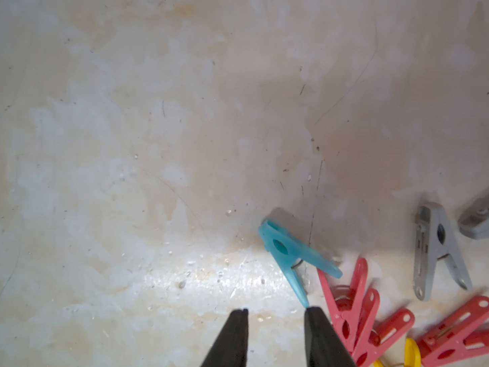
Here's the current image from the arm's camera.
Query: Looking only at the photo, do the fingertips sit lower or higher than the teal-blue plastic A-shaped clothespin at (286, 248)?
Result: Lower.
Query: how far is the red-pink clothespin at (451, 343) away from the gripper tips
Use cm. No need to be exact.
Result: Roughly 12 cm.
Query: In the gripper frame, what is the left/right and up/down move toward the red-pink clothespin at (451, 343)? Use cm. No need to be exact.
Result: Right 11 cm; down 5 cm.
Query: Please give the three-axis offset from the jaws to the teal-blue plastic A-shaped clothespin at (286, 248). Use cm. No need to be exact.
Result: Right 0 cm; up 0 cm; forward 5 cm.
